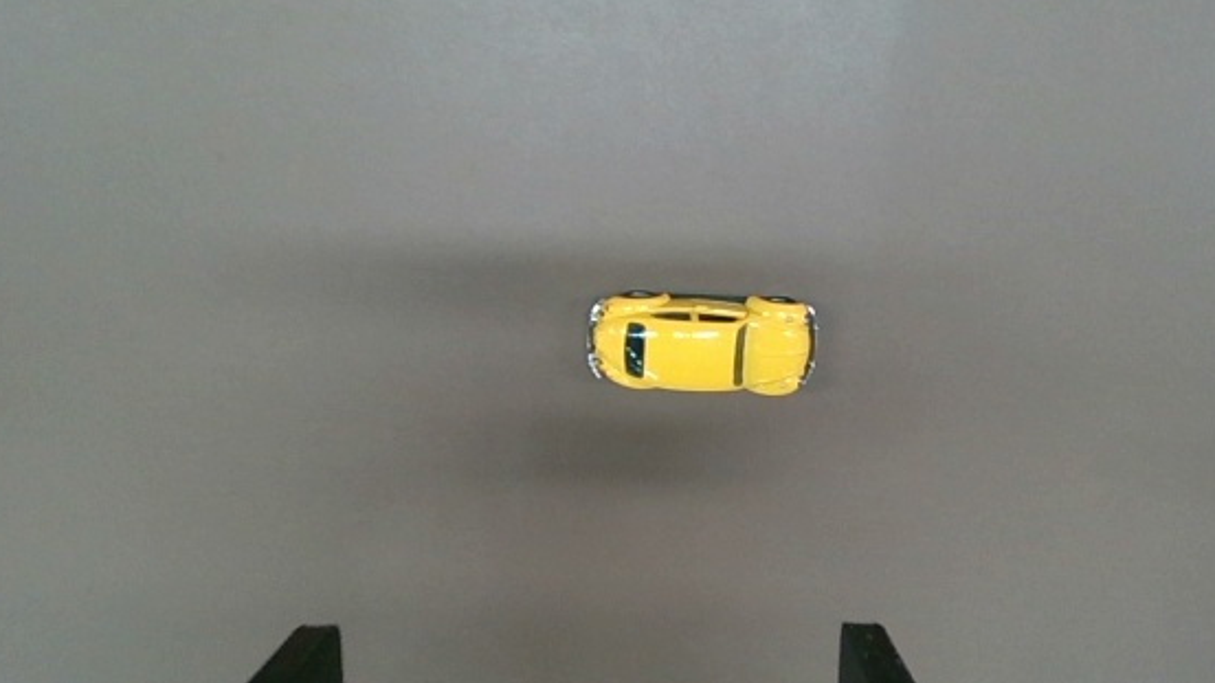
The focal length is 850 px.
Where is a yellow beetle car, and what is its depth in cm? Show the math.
Location: (690, 343)
Edges: (587, 337), (813, 347)
Size in the image = sqrt((813 - 587)**2 + (347 - 337)**2) = 226 px
True size ~ 11.0 cm
Distance = focal length * true size / size in the image = 850 * 11.0 / 226 = 41.4 cm
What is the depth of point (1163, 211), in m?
0.42
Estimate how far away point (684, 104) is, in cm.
40.6
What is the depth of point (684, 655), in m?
0.47
